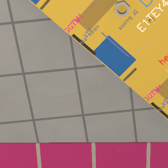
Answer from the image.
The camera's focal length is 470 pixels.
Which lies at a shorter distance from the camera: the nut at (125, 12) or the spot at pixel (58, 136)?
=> The nut at (125, 12).
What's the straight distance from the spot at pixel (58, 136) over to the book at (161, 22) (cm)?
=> 16.6 centimetres.
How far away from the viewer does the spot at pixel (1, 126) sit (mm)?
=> 502 millimetres.
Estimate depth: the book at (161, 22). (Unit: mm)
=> 432 millimetres.
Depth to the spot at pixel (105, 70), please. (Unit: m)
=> 0.468 metres.
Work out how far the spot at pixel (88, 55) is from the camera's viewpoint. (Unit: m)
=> 0.463 metres.
